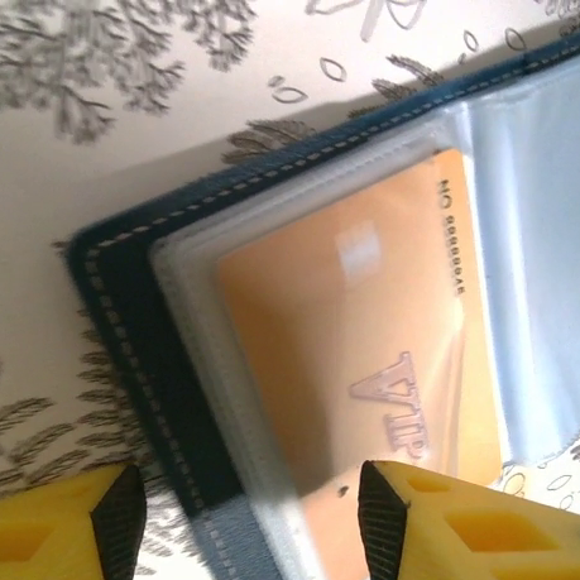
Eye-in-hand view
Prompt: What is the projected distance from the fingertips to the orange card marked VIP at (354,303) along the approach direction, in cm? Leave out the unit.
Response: 1.6

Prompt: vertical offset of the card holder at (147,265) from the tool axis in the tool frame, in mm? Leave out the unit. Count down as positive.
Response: -41

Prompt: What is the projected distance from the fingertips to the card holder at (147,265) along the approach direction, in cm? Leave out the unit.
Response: 0.8

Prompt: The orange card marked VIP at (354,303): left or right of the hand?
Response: right

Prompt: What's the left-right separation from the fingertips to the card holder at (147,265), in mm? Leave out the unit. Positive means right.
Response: -17

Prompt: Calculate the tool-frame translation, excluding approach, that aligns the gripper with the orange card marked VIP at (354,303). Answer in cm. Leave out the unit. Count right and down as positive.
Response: (2.0, -3.1)

